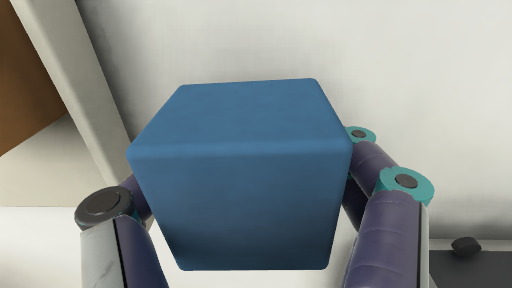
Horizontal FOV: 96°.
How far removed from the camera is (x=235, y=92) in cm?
8.5

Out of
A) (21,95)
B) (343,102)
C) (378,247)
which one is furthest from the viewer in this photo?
(343,102)

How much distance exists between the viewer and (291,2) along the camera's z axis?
11.3 centimetres

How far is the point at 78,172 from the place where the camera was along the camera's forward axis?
16.6 centimetres

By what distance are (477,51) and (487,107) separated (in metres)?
0.040

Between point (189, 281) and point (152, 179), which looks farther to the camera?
point (189, 281)

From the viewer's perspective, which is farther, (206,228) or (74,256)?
(74,256)

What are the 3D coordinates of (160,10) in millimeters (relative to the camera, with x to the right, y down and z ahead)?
(-48, -68, 116)

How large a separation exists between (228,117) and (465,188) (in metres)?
0.208

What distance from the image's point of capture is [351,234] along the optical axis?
0.216 metres

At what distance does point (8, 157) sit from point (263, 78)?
0.606 feet

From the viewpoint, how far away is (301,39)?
0.400ft

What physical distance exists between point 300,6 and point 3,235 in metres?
0.344

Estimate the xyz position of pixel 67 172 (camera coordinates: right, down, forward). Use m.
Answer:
(-0.137, 0.021, 0.167)

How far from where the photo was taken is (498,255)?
0.168m

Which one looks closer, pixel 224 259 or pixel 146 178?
pixel 146 178

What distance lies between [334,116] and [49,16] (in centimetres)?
11.5

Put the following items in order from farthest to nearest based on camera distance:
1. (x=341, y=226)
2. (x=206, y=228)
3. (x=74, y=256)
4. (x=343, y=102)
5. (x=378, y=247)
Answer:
1. (x=74, y=256)
2. (x=341, y=226)
3. (x=343, y=102)
4. (x=206, y=228)
5. (x=378, y=247)

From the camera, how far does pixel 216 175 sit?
0.200ft

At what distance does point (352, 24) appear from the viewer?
117 millimetres

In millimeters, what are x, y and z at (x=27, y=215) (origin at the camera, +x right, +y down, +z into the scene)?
(-213, 67, 214)

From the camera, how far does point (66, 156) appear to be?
158mm

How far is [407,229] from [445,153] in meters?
0.143
